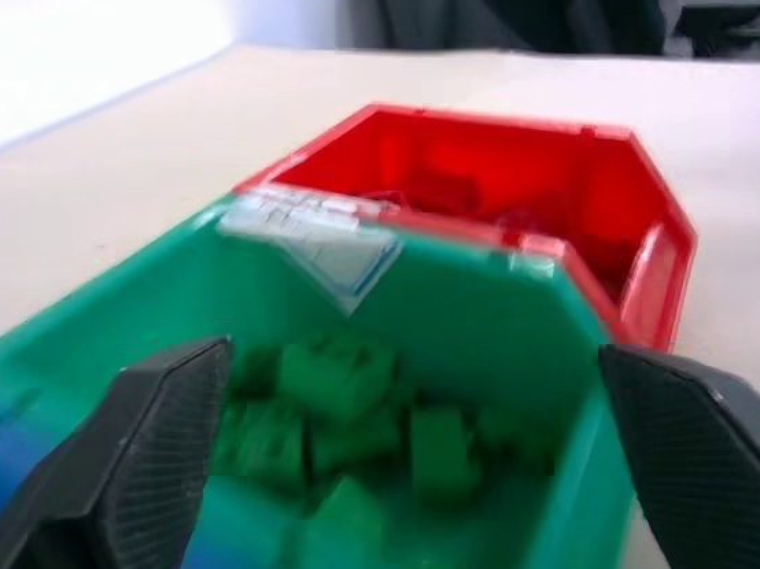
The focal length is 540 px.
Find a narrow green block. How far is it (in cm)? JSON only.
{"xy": [340, 446], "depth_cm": 19.1}
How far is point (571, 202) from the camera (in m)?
0.268
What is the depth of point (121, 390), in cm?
7.3
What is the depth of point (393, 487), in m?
0.191
